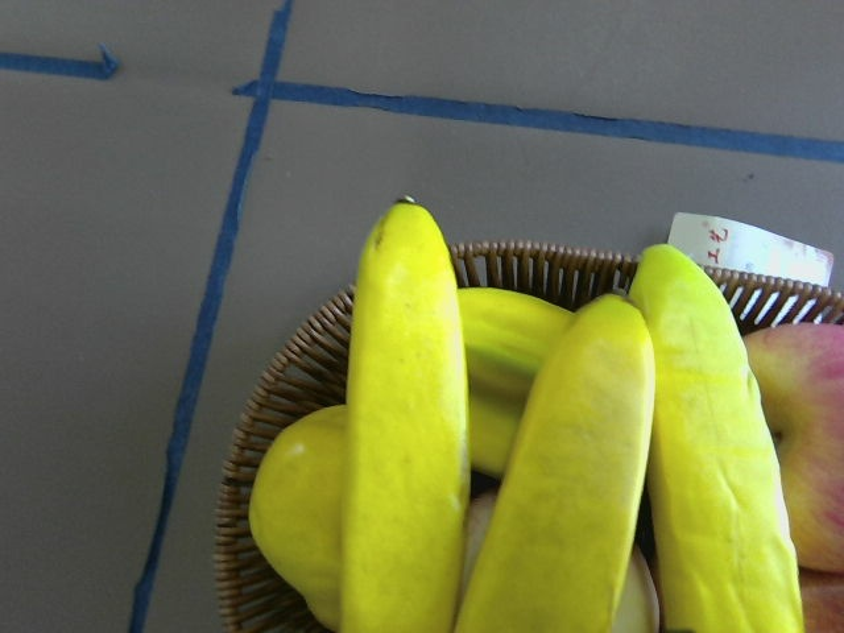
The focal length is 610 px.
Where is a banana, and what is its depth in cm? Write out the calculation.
Location: (405, 491)
Edge pixels: (348, 416), (466, 418)
Span in the image = √((466 - 348)² + (418 - 416)²) = 118 px
True span ≈ 3.4 cm
Depth = focal length × true span / span in the image = 610 × 3.4 / 118 = 17.6 cm
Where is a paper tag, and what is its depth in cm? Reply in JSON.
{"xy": [719, 243], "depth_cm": 26.7}
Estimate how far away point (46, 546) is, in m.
0.302
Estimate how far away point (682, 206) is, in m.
0.284
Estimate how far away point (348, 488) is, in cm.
17.5
